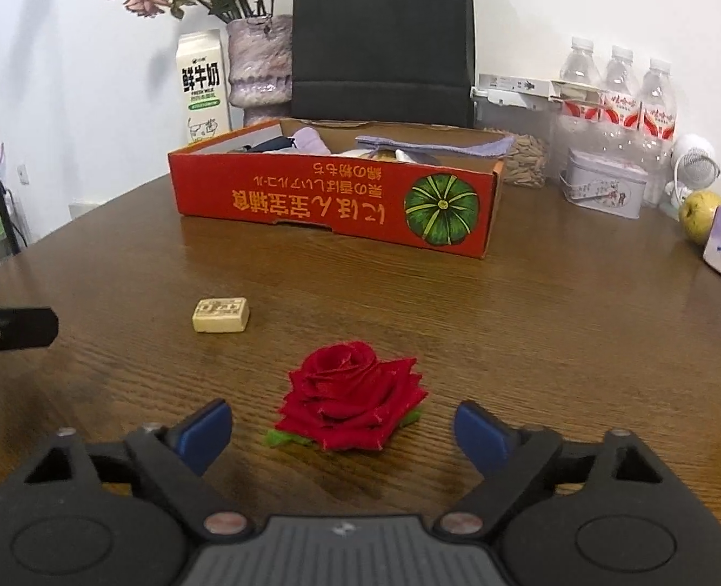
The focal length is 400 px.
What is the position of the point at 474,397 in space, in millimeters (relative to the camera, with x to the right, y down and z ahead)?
(56, 51, 188)

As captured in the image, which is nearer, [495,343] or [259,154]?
[495,343]

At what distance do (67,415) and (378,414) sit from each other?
169 millimetres

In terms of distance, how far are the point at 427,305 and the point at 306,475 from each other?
140 mm

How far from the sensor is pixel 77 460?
6.2 cm

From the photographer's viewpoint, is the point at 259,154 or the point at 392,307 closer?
the point at 392,307

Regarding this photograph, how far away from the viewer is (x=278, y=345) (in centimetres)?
22.3

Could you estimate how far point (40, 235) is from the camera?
1.271 metres

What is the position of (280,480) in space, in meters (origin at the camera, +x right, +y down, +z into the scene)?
(-0.032, 0.076, 0.149)

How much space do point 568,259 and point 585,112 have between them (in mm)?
286

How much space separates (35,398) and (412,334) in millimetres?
234

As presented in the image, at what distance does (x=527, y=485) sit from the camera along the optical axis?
0.065m

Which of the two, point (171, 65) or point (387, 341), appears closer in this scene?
point (387, 341)

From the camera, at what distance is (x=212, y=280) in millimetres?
288

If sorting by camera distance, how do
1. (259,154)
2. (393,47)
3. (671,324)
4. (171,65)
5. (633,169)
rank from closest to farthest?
(671,324), (259,154), (633,169), (393,47), (171,65)

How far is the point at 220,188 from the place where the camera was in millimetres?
370

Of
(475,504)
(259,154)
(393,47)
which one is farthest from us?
(393,47)

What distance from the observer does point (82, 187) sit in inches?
39.80

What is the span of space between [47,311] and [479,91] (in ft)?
1.631

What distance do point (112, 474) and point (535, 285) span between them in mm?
284

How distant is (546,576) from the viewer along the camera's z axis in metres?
0.040

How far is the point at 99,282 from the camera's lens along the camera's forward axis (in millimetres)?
293

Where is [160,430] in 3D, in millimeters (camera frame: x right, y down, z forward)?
(-51, 35, 90)
